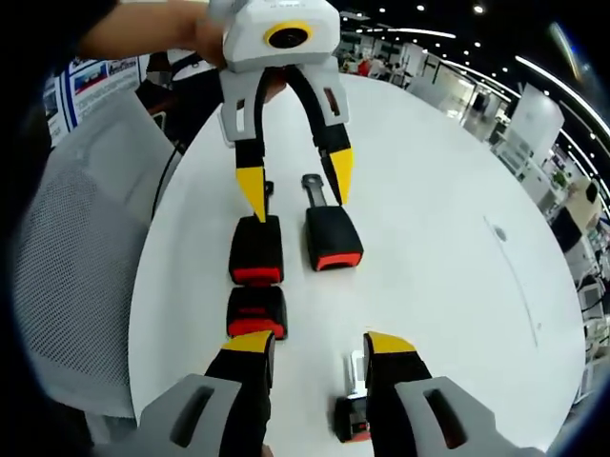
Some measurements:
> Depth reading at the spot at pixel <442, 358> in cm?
~15.4cm
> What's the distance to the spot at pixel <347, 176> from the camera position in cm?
~16.3cm
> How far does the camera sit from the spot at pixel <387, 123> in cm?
~50.9cm
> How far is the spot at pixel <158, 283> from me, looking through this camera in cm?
~17.7cm
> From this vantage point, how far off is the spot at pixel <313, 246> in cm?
~19.7cm
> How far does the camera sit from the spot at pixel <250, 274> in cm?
~17.3cm
